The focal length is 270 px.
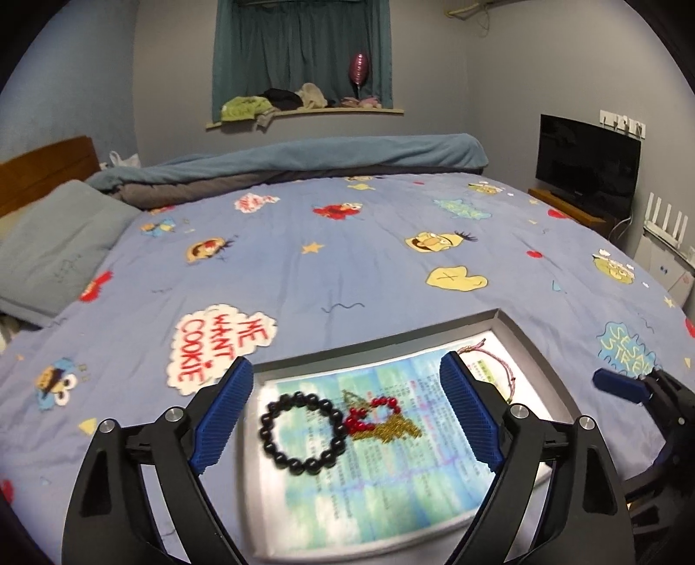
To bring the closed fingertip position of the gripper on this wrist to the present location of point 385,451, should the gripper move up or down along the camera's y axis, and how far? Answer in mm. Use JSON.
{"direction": "down", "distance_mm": 109}

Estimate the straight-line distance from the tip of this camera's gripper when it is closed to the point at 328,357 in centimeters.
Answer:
14.3

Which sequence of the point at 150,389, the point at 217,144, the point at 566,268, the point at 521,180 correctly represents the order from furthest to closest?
the point at 217,144 → the point at 521,180 → the point at 566,268 → the point at 150,389

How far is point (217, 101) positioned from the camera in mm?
1538

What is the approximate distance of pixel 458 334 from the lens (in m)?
0.29

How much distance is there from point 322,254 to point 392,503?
1.378 ft

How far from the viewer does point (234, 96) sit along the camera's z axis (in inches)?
66.97

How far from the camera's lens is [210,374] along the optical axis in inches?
10.68

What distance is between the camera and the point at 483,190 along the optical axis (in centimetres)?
83.1

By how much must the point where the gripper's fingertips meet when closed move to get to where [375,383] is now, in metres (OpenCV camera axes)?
(0.029, 0.064, 0.131)

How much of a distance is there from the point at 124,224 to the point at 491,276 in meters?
1.09

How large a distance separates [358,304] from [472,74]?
2615mm

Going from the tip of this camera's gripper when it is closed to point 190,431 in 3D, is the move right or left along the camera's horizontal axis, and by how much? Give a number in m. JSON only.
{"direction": "left", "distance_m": 0.049}

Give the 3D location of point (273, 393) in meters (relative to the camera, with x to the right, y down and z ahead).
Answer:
(-0.077, 0.110, 0.255)

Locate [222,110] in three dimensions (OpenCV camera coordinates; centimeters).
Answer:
(-98.1, -138.4, 158.8)

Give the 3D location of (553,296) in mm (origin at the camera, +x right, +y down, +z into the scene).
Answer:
(337, 15, 344)

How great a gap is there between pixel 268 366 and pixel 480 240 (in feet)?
1.58

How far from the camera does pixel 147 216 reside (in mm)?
738

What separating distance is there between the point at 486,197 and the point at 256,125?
1.81 m

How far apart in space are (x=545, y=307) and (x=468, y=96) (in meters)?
2.50

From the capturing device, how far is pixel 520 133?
141.4 cm

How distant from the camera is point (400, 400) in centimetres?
24.3

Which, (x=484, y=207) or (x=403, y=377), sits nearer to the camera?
(x=403, y=377)

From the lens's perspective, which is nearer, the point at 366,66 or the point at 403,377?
the point at 403,377

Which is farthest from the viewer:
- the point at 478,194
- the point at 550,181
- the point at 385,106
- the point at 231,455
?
the point at 385,106

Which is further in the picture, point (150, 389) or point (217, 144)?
point (217, 144)

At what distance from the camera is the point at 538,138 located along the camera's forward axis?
1.26m
